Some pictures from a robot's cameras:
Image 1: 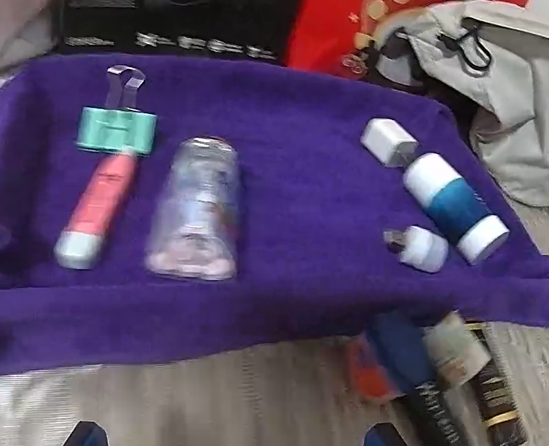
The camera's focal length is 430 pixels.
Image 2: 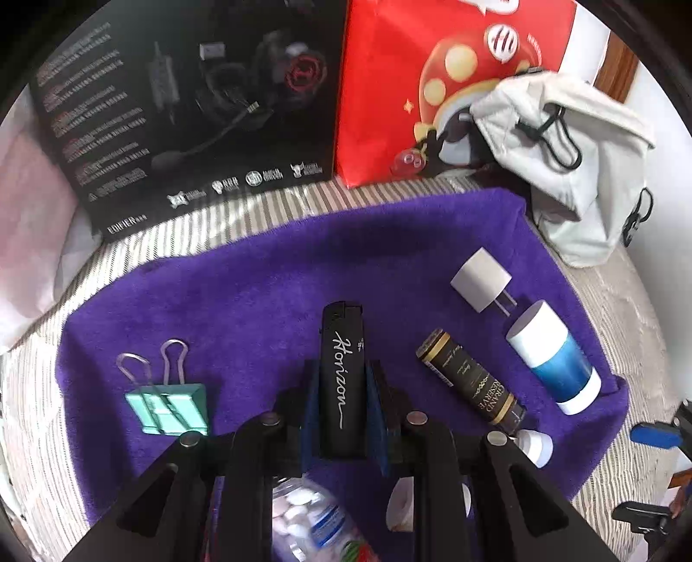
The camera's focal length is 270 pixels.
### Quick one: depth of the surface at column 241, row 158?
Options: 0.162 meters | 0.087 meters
0.162 meters

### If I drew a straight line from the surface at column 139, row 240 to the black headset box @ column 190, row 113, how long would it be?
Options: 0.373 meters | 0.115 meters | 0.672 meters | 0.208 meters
0.115 meters

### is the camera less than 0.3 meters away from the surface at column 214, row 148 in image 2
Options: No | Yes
Yes

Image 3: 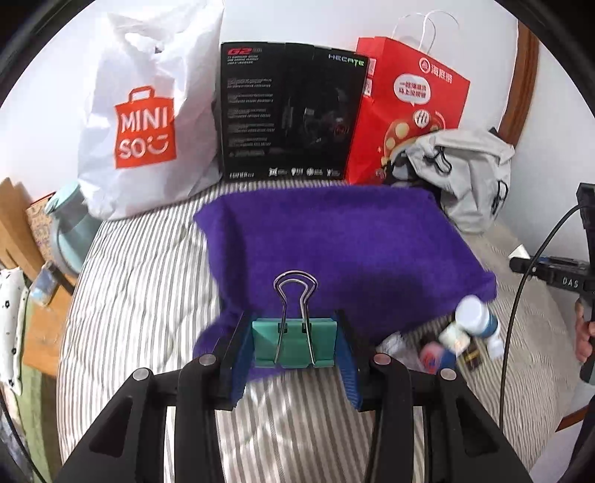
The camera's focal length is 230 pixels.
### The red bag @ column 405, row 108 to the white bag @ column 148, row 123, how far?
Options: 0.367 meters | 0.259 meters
0.367 meters

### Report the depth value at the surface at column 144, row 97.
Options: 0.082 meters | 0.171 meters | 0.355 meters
0.171 meters

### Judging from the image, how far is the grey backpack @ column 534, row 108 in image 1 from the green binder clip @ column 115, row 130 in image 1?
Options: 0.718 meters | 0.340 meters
0.340 meters

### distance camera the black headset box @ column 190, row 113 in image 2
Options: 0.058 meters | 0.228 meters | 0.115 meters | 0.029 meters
0.115 meters

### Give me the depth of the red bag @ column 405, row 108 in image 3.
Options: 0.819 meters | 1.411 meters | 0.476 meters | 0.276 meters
0.276 meters

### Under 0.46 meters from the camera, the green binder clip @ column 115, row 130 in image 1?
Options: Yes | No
Yes

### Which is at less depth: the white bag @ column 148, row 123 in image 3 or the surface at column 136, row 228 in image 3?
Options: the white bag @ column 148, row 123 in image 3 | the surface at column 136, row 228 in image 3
the white bag @ column 148, row 123 in image 3

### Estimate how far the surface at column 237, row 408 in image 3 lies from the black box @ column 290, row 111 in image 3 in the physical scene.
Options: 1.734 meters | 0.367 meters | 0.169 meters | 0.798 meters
0.367 meters

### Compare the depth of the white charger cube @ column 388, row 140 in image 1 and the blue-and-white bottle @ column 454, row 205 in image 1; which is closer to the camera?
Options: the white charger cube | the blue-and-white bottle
the blue-and-white bottle

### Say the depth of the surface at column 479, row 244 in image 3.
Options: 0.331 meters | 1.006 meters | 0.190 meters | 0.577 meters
0.331 meters

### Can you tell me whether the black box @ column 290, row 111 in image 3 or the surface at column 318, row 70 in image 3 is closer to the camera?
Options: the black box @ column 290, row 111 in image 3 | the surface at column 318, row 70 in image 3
the surface at column 318, row 70 in image 3

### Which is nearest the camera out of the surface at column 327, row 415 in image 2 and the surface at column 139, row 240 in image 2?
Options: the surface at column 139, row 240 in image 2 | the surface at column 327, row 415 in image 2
the surface at column 327, row 415 in image 2

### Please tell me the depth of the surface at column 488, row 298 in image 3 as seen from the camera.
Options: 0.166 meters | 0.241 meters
0.241 meters

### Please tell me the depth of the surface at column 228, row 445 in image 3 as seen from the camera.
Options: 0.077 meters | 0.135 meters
0.135 meters

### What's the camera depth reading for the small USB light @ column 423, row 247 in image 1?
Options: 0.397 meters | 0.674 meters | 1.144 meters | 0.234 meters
0.234 meters

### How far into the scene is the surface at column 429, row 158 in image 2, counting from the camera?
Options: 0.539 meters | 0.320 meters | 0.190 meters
0.190 meters

